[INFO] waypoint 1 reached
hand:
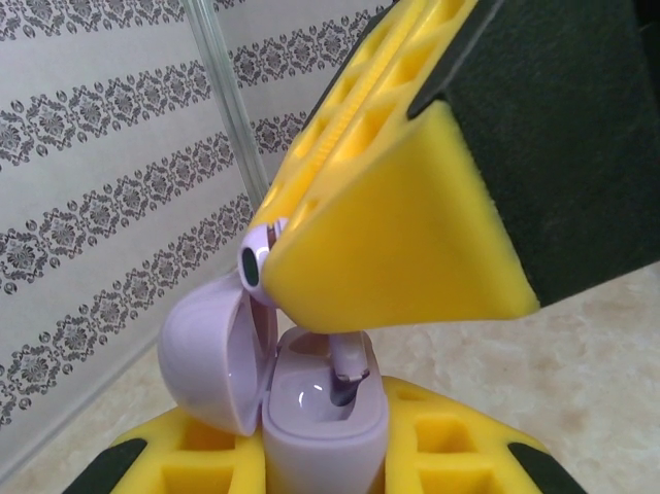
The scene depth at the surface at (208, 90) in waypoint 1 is seventy-seven centimetres.
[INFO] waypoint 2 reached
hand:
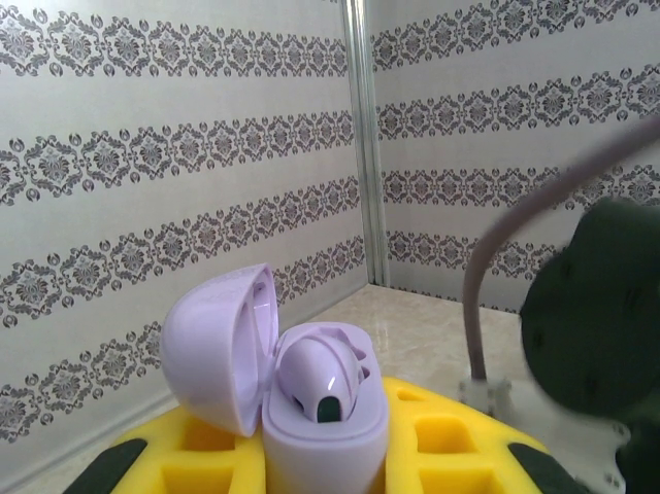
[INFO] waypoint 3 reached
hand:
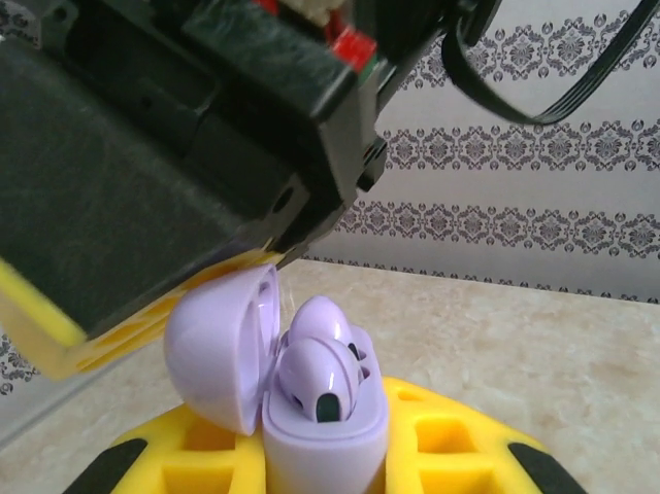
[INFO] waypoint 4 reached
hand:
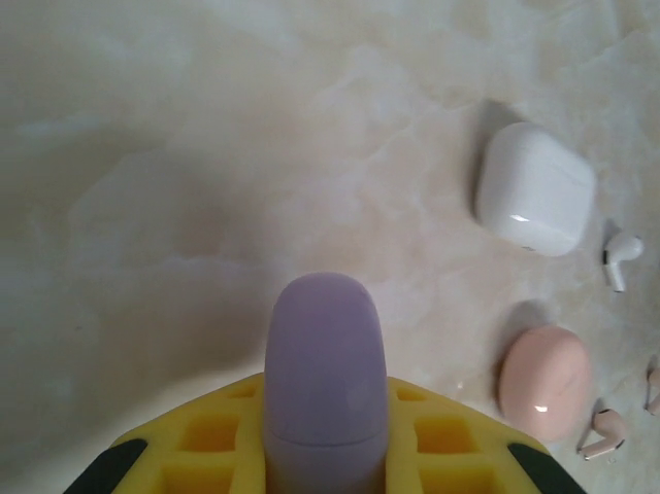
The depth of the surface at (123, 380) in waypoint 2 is fifty-six centimetres.
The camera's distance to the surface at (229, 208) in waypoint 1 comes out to eighty-three centimetres.
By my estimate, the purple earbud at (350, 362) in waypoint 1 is seven centimetres from the camera.
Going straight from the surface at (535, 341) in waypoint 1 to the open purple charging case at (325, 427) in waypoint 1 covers forty-six centimetres.
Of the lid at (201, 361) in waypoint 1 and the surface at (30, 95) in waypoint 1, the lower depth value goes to the lid at (201, 361) in waypoint 1.
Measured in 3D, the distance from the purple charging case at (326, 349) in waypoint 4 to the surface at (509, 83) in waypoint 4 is fifteen centimetres.
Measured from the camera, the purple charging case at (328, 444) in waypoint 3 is five centimetres away.
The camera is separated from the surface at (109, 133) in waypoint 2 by fifty-one centimetres.
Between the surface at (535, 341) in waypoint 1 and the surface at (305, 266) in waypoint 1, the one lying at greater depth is the surface at (535, 341) in waypoint 1.
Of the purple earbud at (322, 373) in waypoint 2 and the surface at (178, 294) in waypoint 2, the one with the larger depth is the surface at (178, 294) in waypoint 2.
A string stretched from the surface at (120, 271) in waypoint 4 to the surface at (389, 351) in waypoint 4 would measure nine centimetres.
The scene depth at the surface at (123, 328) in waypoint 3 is seven centimetres.
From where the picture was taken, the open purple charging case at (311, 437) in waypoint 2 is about six centimetres away.
